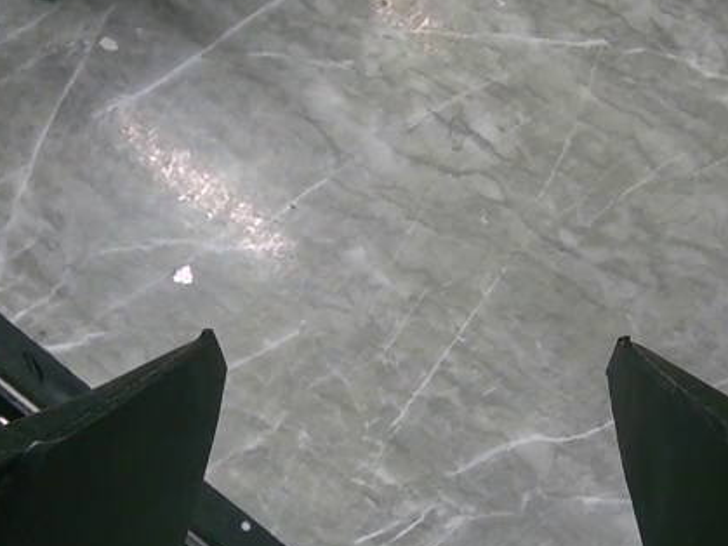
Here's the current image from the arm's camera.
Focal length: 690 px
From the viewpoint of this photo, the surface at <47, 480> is 0.089 m away.
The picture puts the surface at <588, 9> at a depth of 0.270 m.
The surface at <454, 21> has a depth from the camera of 0.282 m.
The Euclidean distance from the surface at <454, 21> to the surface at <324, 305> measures 0.133 m.
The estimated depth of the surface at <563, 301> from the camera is 0.286 m.
